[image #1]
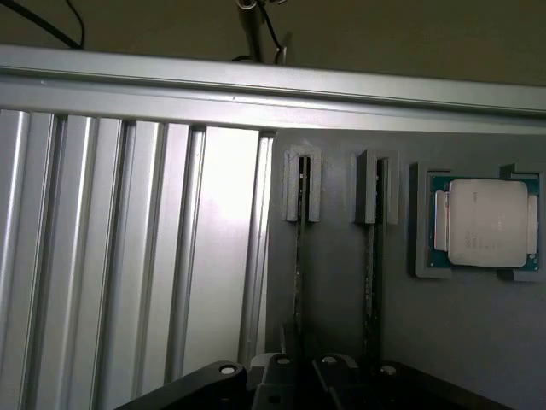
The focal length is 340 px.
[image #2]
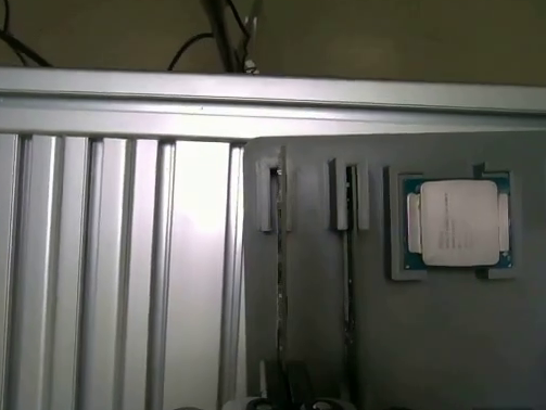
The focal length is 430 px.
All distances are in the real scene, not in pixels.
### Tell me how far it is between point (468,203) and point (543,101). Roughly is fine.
~8 cm

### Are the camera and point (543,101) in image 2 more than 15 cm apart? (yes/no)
Yes.

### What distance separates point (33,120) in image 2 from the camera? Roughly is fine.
It's 23 cm away.

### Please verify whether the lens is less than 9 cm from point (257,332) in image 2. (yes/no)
No.

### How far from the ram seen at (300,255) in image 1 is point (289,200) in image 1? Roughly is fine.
Estimated: 3 cm.

